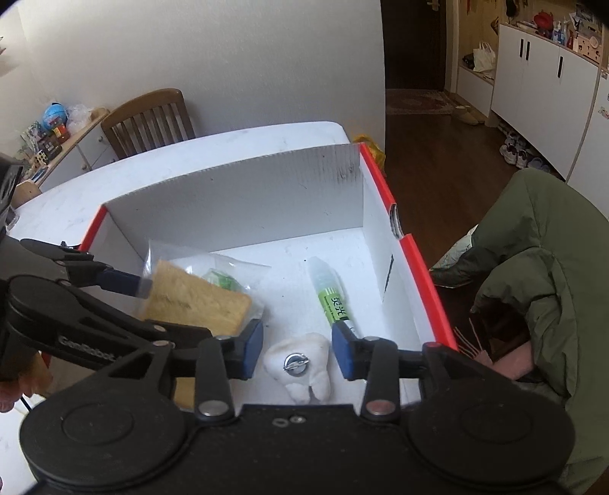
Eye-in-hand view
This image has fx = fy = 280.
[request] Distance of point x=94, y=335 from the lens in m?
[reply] Close to 0.097 metres.
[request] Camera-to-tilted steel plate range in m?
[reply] I don't see any tilted steel plate in this image.
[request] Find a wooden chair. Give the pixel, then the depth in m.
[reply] x=152, y=118, 1.072 metres
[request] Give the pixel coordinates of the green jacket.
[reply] x=541, y=267
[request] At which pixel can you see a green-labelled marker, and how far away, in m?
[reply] x=331, y=297, 0.249 metres
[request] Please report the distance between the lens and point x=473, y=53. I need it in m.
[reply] It's roughly 1.711 metres from the lens.
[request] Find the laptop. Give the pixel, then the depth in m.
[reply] I can't find the laptop in this picture.
